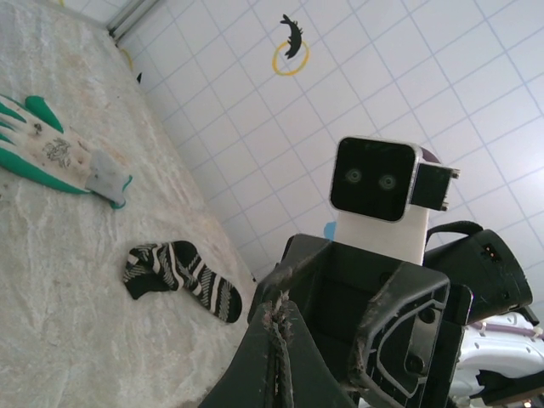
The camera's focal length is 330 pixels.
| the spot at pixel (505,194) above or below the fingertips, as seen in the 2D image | above |
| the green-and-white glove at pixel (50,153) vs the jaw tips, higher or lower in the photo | higher |
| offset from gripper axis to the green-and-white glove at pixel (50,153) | left by 10.8 inches, down by 2.2 inches |
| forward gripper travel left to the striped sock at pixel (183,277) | 12.9 inches |
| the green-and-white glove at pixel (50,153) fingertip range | 16.8 inches |
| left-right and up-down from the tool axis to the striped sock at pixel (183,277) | left by 5.4 inches, down by 10.1 inches |
